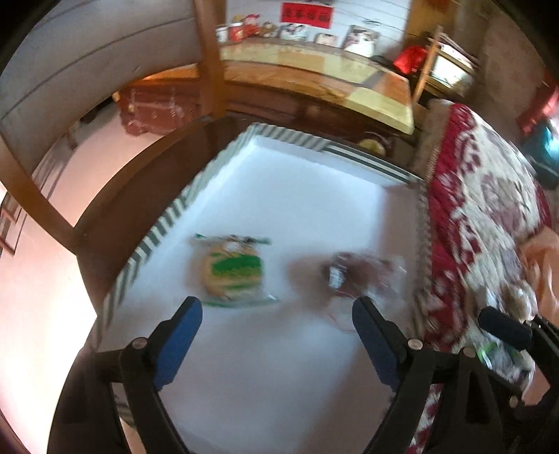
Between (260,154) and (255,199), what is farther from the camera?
(260,154)

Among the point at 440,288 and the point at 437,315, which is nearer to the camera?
the point at 437,315

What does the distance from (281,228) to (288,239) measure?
0.043 feet

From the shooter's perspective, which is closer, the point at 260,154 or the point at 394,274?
the point at 394,274

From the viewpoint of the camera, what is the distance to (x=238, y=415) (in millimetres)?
115

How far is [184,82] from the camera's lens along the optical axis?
0.56 meters

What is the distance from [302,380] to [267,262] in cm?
10.2

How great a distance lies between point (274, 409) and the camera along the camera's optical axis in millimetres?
120

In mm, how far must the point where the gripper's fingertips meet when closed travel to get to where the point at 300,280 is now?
52

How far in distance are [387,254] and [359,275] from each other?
7.5cm

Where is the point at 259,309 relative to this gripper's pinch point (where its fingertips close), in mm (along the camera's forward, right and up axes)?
(32, -13, -19)

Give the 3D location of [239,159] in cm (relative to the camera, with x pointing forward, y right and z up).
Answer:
(24.4, -4.5, 9.9)

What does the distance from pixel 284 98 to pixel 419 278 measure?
1.743ft

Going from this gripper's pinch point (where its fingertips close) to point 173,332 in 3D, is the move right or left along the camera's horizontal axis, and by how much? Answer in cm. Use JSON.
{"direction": "left", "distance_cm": 4.3}

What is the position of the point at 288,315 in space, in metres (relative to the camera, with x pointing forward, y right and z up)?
(0.161, 0.010, -0.058)

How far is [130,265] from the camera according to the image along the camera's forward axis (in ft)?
0.46

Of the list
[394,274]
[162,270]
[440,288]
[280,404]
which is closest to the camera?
[280,404]

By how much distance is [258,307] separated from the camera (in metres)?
0.16

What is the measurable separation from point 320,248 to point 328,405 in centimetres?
13.8

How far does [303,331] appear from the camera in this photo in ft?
0.51

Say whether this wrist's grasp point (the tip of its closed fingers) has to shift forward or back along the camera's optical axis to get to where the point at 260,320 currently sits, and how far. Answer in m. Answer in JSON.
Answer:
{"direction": "forward", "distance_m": 0.027}

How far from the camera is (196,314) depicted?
0.334 ft

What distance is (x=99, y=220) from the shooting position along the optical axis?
7.98 inches

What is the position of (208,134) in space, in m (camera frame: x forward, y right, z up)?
(0.299, -0.109, 0.170)

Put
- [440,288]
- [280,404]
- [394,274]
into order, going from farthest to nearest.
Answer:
[440,288], [394,274], [280,404]

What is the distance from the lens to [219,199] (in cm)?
21.7

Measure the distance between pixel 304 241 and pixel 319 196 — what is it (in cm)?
6.2
